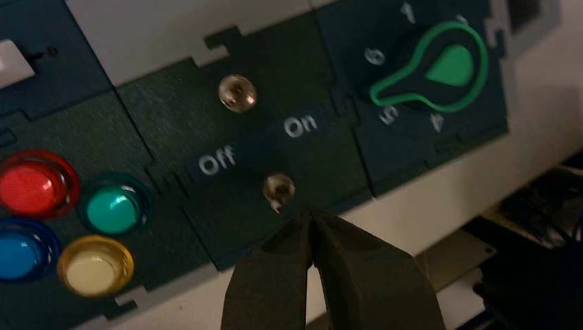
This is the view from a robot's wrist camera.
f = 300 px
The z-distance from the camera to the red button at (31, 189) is 5.0 in.
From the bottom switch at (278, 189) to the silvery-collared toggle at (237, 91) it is 2.2 in.
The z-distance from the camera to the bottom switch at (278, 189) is 6.4 in.
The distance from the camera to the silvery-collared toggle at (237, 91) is 5.8 in.
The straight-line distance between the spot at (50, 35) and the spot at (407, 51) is 6.4 in.
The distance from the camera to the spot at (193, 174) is 5.9 in.
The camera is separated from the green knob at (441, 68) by 5.7 in.
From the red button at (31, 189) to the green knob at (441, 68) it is 7.7 in.
